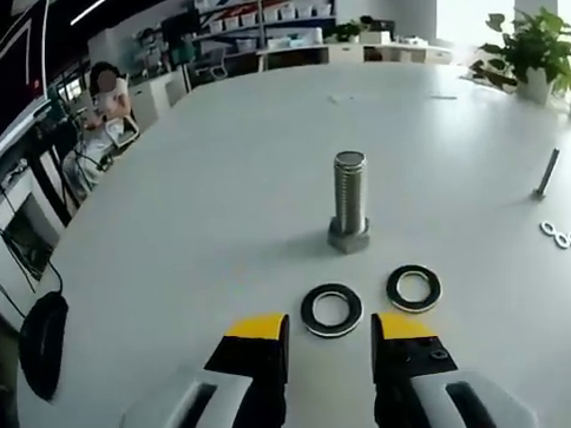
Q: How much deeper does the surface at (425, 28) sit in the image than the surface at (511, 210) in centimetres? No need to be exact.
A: 270 centimeters
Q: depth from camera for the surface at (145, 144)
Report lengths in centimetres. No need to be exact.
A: 45 centimeters
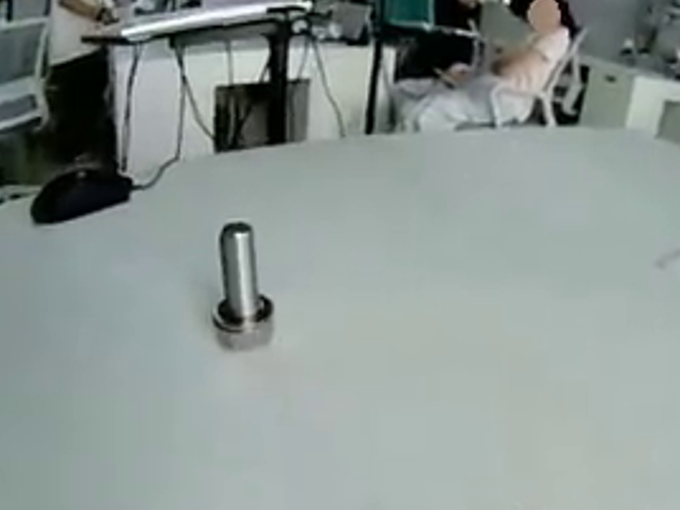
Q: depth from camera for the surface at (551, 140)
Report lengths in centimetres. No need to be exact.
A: 77 centimeters
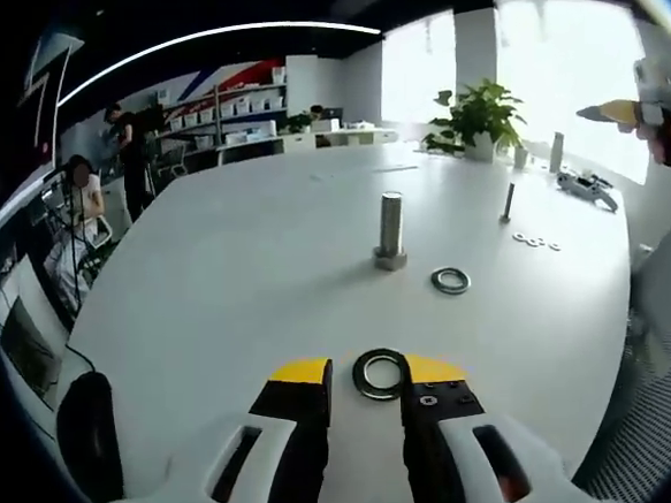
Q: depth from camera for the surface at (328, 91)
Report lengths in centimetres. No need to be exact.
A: 469 centimeters
